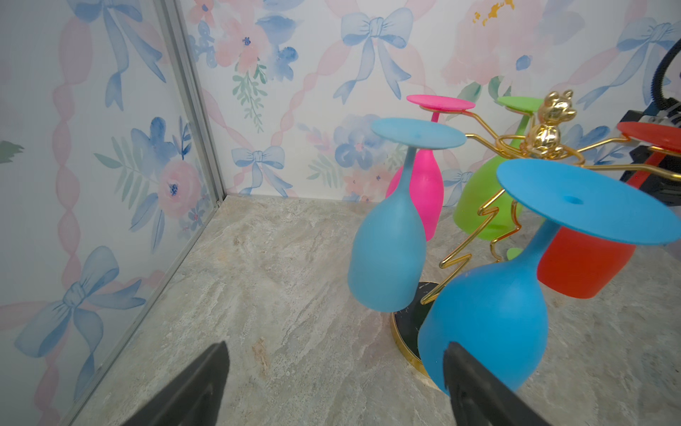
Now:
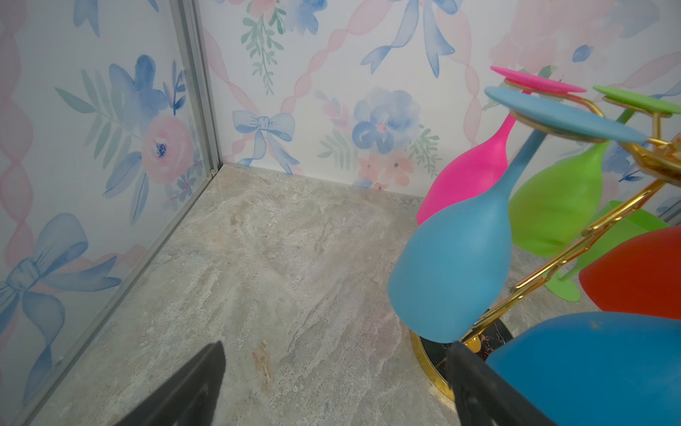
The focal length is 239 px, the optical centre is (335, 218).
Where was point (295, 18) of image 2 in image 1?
[274, 70]
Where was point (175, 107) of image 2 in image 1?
[183, 153]
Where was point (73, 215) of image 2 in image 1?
[108, 247]
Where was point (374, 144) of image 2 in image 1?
[355, 162]
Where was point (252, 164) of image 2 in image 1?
[252, 192]
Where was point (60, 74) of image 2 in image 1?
[97, 143]
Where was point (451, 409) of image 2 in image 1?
[425, 383]
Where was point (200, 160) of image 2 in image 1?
[207, 194]
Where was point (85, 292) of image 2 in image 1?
[118, 309]
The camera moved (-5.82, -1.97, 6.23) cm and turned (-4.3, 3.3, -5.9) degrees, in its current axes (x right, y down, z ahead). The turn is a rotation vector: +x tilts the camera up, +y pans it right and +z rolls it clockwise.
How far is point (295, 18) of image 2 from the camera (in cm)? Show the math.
Match in image 1: (274, 70)
Lens distortion: small, but non-square pixels can throw off triangulation
Depth ≈ 43.5 cm
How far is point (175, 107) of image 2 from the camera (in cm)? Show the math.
Match in image 1: (183, 153)
Lens distortion: small
Corrected for the turn = (183, 153) rotated by (4.3, -3.3, 5.9) degrees = (168, 113)
Disparity in x = 168 - 175 = -7 px, too small to triangulate
Depth ≈ 45.4 cm
